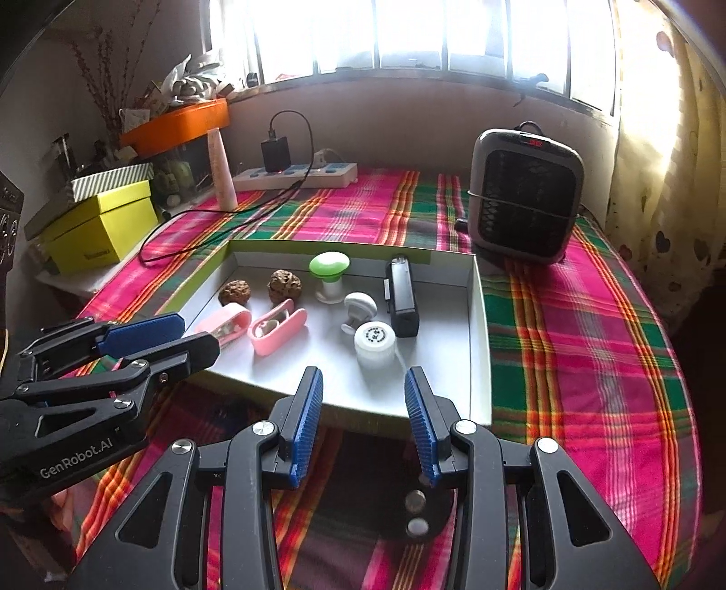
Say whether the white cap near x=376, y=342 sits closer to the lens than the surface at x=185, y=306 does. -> Yes.
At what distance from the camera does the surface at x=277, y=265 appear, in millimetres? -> 268 mm.
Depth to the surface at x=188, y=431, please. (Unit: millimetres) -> 149 mm.
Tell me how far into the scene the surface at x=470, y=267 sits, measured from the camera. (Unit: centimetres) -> 21.9 cm.
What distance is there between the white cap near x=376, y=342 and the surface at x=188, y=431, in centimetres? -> 14.3 cm.
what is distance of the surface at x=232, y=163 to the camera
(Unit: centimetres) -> 60.2 cm.
